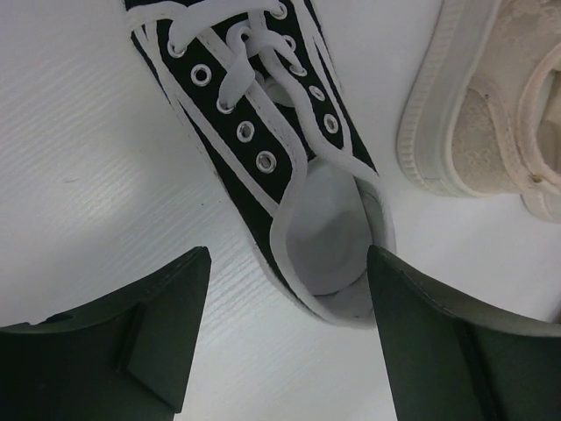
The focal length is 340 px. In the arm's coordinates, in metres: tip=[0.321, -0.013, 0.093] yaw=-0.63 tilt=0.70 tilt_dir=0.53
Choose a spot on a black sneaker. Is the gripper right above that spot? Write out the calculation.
Black sneaker: pixel (242, 67)
Spot straight below the gripper: (287, 255)
Offset right in the image: about -0.017 m
Offset up in the image: about 0.077 m
Image right, in the arm's axes = (cos(yaw), sin(yaw)) = (cos(-0.63), sin(-0.63)) = (0.808, -0.589)
Image up, in the arm's axes = (-sin(yaw), cos(yaw)) = (0.589, 0.808)
Move = offset right * image right + offset up * image up = -0.017 * (0.808, -0.589) + 0.077 * (0.589, 0.808) = (0.032, 0.072) m
Goal = tip + move = (0.321, -0.013) + (0.032, 0.072) = (0.353, 0.059) m
Distance to move = sqrt(0.032^2 + 0.072^2) = 0.079 m
Lined up (within 0.02 m)? 0.079 >= 0.02, so no
